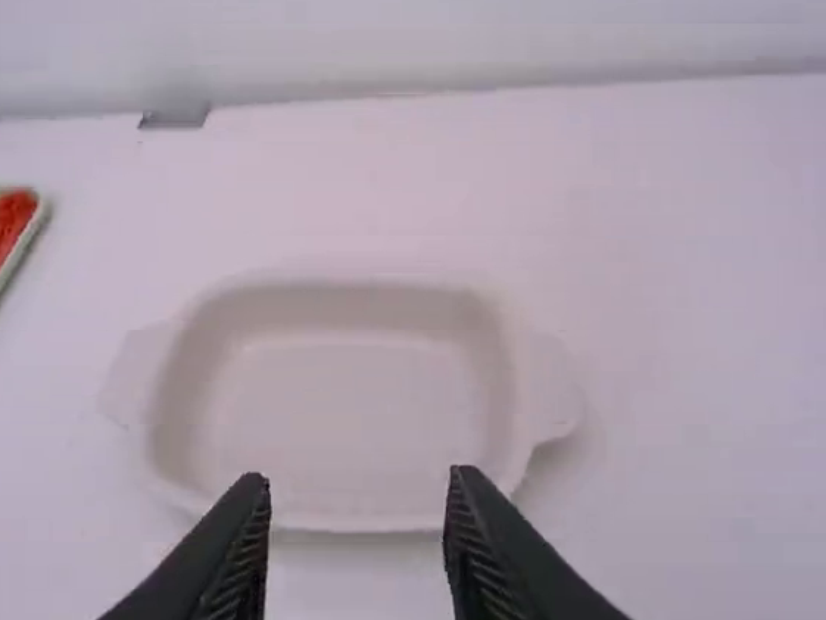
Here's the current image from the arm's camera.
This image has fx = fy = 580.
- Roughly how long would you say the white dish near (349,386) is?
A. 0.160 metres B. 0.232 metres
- B
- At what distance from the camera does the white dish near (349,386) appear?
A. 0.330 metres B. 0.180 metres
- A
